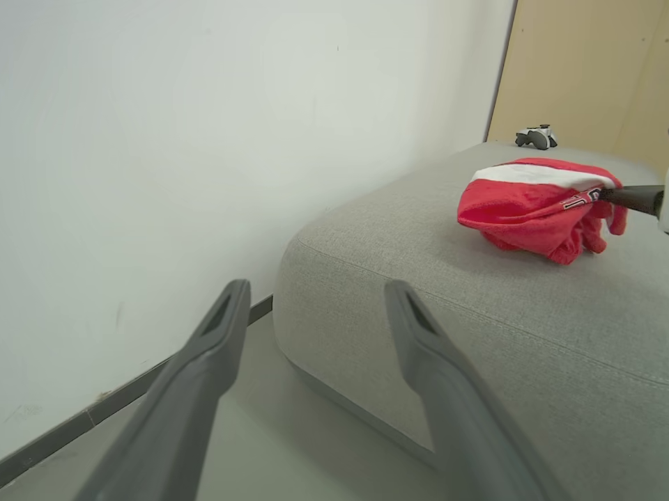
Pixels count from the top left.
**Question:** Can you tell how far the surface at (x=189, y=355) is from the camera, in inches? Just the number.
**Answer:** 2.9

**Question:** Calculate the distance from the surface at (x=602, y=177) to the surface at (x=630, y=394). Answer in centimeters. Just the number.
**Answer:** 21.8

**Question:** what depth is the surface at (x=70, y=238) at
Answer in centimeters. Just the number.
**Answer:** 48.1

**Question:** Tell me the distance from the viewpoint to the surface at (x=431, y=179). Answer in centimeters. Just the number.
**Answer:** 70.7

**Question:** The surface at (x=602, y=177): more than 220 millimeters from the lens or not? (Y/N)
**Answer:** Y.

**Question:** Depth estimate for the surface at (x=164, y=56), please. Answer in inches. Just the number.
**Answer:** 20.1

